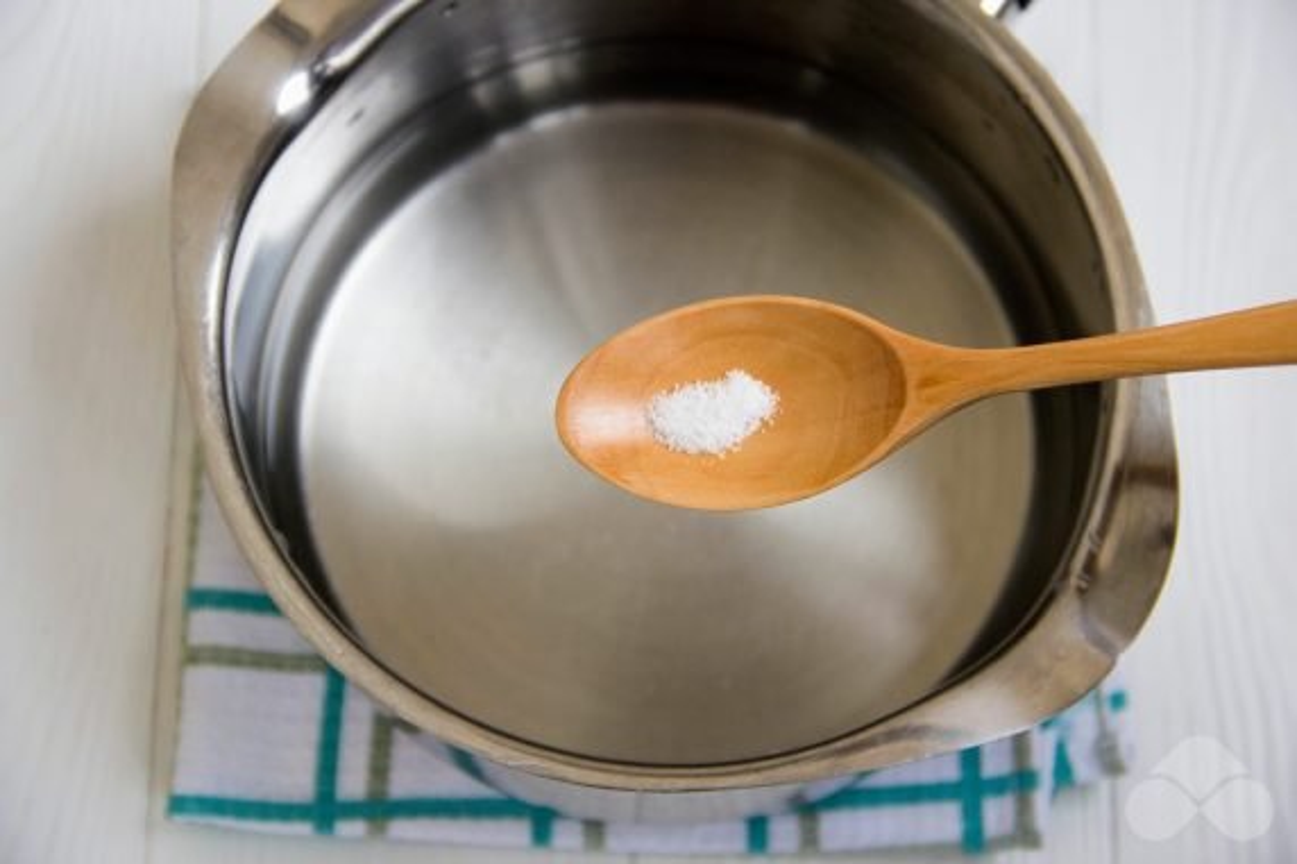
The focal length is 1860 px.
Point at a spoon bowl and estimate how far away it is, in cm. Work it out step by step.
Location: (767, 348)
Edge pixels: (558, 420), (903, 379)
Apparent size = √((903 - 558)² + (420 - 379)²) = 347 px
Actual size ≈ 6.9 cm
Distance = focal length × actual size / apparent size = 1860 × 6.9 / 347 = 37.0 cm
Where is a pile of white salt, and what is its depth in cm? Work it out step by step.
Location: (710, 413)
Edge pixels: (651, 427), (778, 397)
Apparent size = √((778 - 651)² + (427 - 397)²) = 130 px
Actual size ≈ 2.6 cm
Distance = focal length × actual size / apparent size = 1860 × 2.6 / 130 = 37.2 cm
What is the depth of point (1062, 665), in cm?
34.3
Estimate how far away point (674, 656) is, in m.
0.401
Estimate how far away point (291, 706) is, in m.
0.396
